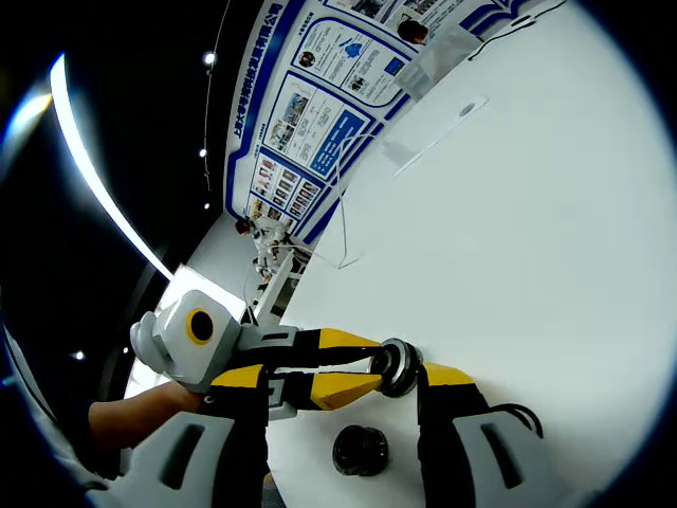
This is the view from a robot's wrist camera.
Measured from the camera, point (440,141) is 0.32 metres away.
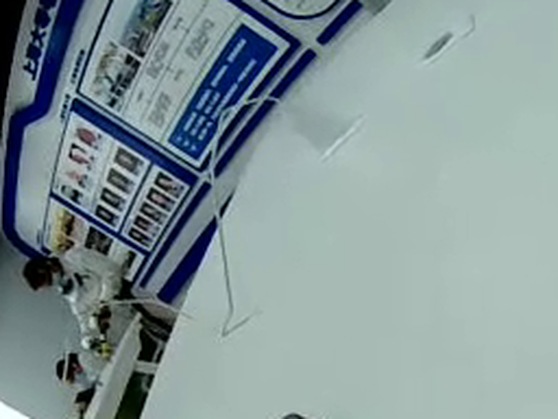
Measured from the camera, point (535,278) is 0.16 metres away.
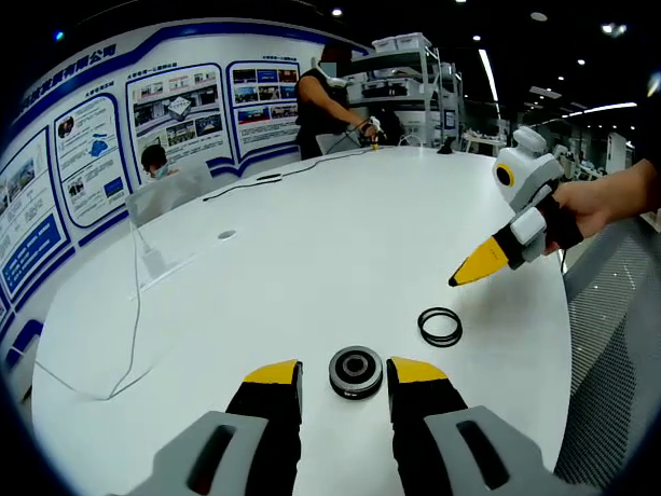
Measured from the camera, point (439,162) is 0.93 metres away.
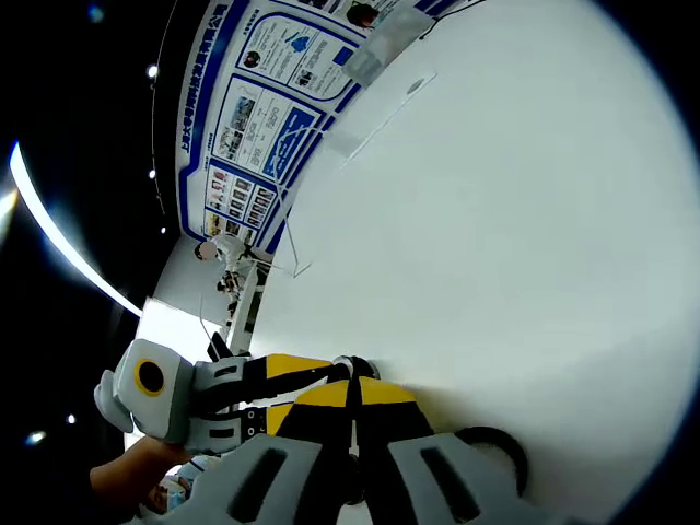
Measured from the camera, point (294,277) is 0.42 metres away.
